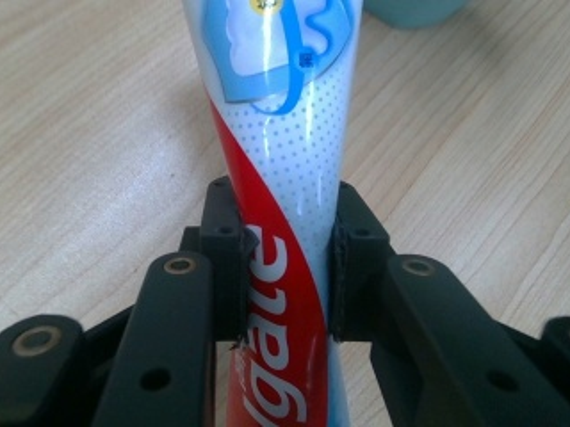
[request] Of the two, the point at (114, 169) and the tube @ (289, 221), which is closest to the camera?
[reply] The tube @ (289, 221) is closest.
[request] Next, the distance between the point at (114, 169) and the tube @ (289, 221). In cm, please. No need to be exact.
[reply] The distance is about 9 centimeters.
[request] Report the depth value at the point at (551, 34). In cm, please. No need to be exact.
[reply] Looks like 20 centimeters.
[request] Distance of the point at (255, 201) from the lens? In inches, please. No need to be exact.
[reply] About 3 inches.
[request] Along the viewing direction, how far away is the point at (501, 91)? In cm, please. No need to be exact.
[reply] I'd estimate 19 centimeters.
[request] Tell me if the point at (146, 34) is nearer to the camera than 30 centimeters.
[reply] Yes
